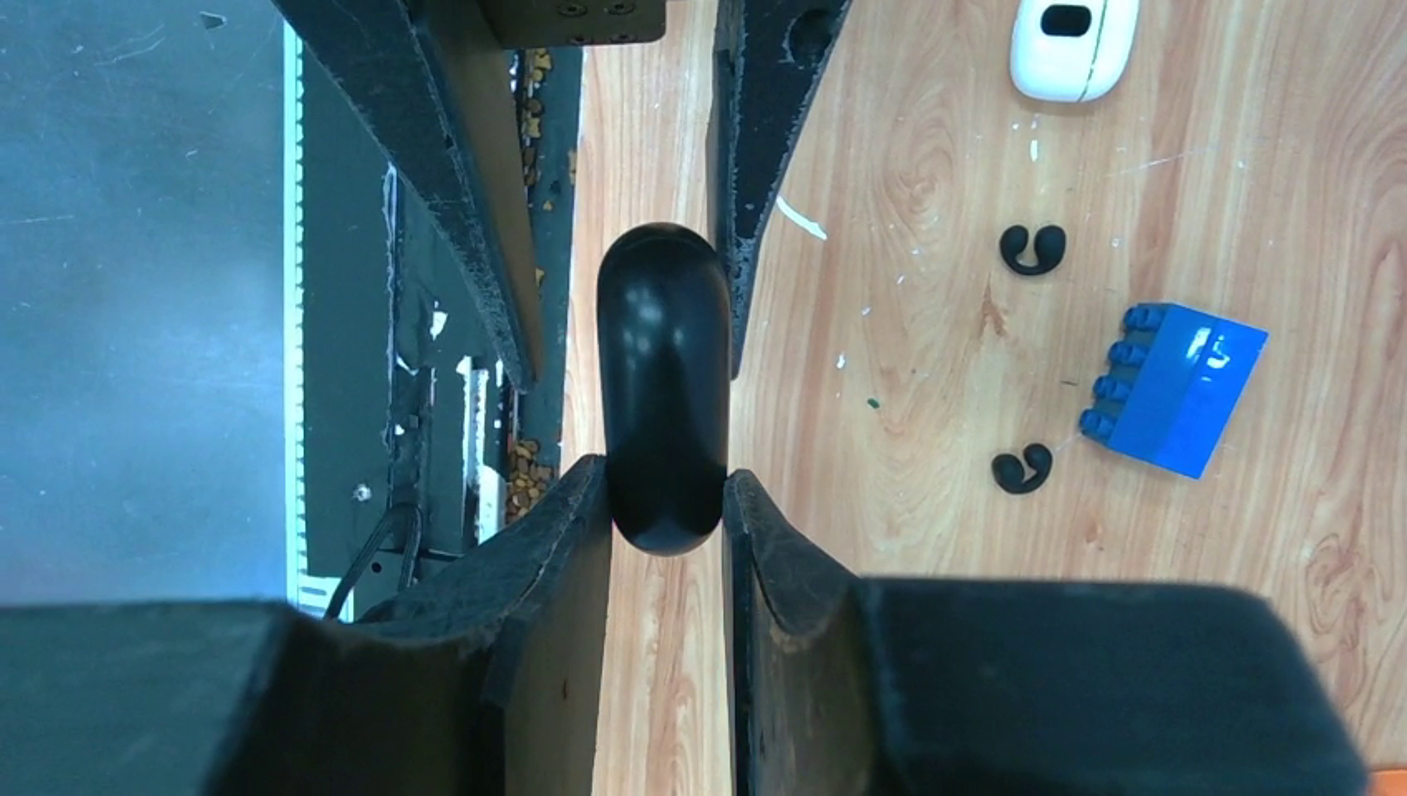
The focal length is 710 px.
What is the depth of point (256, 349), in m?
0.39
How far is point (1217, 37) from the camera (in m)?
0.29
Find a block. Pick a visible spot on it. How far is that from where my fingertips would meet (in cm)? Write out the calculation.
Where the fingertips would meet: at (667, 480), depth ≈ 14.9 cm
Block: at (1185, 355), depth ≈ 28.4 cm
Forward = object depth − fingertip depth = 28.4 − 14.9 = 13.5 cm
Right of the fingertips ≈ 20.3 cm
Down from the fingertips ≈ -3.3 cm
Total distance = √(forward² + right² + down²) = √(13.5² + 20.3² + (-3.3)²) = 24.6 cm
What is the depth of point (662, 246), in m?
0.12
